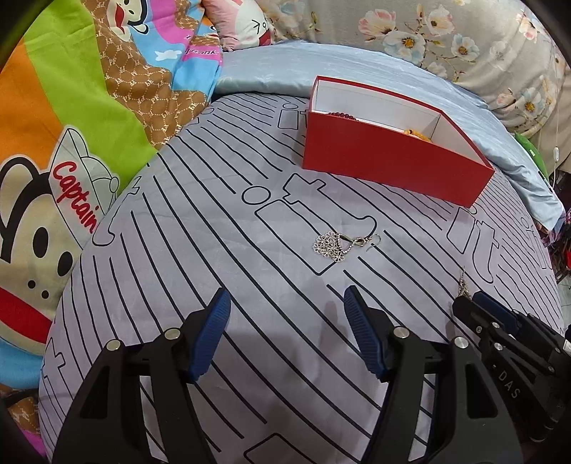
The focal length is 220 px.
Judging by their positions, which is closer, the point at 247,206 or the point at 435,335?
the point at 435,335

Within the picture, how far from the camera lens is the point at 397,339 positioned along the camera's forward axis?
6.8 centimetres

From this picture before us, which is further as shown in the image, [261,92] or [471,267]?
[261,92]

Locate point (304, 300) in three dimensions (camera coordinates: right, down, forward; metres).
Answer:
(0.013, 0.047, 0.144)

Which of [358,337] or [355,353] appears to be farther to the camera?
[355,353]

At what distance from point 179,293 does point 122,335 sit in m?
0.06

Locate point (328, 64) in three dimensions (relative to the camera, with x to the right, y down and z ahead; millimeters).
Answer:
(119, -470, 478)

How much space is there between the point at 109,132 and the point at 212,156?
0.14 meters

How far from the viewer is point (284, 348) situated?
0.12 m

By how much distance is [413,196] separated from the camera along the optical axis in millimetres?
213

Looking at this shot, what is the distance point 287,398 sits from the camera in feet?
0.34

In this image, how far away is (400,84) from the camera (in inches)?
18.22

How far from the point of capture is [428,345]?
65 millimetres

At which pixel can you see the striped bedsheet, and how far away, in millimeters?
(221, 228), 175 millimeters

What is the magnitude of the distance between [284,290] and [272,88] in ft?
1.23

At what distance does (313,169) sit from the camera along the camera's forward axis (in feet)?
0.74

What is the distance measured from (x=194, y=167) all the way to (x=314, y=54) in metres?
0.71

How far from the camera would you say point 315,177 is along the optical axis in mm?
220

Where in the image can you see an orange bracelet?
[418,134]
